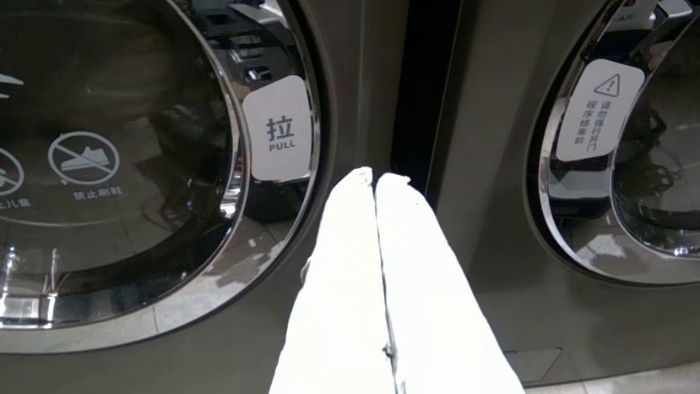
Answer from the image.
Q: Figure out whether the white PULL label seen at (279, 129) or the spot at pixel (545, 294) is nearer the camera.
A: white PULL label seen at (279, 129)
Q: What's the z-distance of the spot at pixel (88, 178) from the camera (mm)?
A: 452
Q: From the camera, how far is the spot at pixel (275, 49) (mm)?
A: 397
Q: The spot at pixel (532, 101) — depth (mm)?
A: 469
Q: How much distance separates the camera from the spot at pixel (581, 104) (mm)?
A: 470
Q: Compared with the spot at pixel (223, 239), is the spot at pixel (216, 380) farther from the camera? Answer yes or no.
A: Yes
